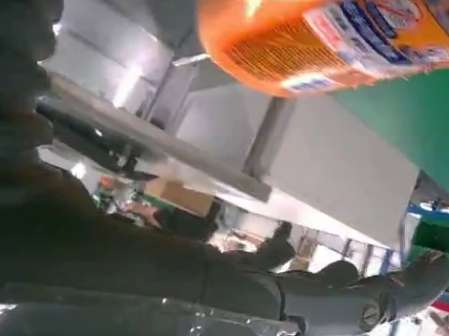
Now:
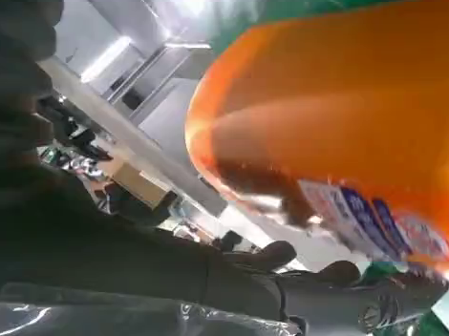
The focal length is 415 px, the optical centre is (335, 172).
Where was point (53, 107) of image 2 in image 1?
[95, 143]
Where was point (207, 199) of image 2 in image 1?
[253, 186]
